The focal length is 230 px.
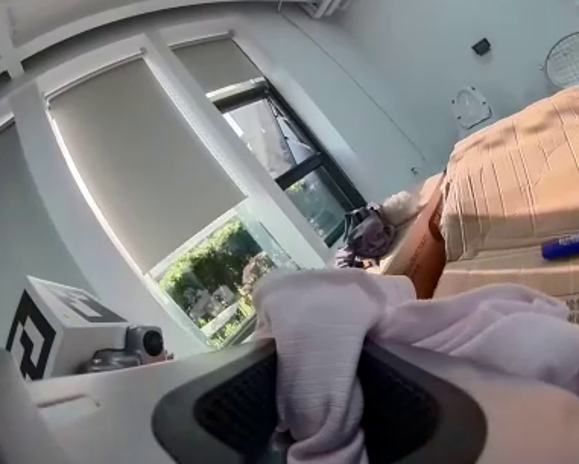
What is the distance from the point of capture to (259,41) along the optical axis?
168.1 cm

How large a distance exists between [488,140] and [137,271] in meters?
1.628

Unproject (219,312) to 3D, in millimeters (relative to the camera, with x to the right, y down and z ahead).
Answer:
(-472, 532, 1485)

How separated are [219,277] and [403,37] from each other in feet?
10.084

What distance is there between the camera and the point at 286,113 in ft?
6.324

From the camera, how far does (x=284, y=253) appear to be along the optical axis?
5.655 ft

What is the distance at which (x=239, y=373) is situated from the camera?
69 mm

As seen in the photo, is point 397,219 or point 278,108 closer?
point 397,219

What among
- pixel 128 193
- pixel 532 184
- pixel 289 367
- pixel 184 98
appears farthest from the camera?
pixel 184 98

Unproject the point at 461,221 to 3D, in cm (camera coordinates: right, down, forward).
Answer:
(49.1, -3.0, 55.1)

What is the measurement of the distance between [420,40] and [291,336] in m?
3.114

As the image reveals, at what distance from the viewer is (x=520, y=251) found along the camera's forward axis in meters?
0.385

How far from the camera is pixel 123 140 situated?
1.259m

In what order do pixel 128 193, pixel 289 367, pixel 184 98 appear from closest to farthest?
pixel 289 367 → pixel 128 193 → pixel 184 98

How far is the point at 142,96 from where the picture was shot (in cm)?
135.9

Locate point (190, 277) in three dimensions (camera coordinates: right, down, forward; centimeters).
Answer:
(-64.7, 29.4, 146.1)

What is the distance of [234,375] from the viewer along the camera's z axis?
0.223 feet

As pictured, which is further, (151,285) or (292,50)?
(292,50)

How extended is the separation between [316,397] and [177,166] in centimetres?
155.7

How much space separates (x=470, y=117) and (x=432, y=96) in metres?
0.618

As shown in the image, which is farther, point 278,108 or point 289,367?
point 278,108

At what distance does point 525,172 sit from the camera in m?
0.388

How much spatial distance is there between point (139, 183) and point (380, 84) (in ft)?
8.547
